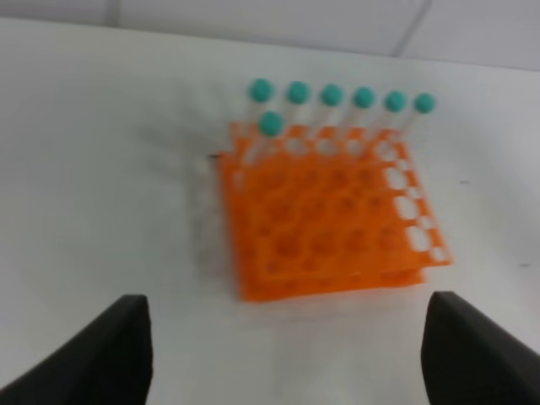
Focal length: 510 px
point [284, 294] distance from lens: 47.7 centimetres
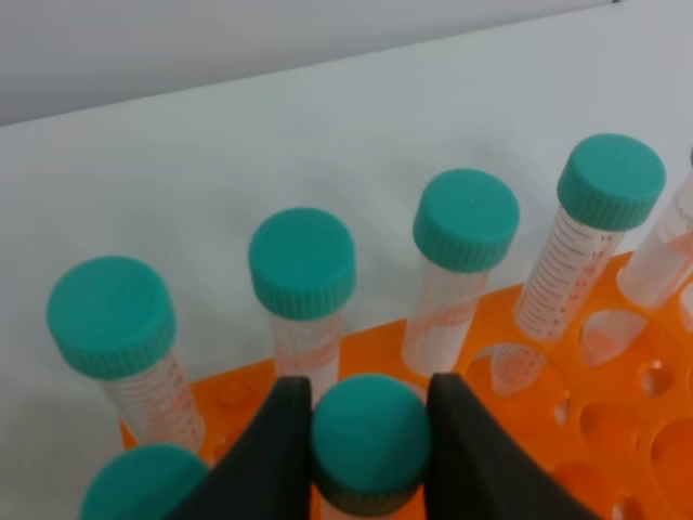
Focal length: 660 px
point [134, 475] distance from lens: 10.9 centimetres
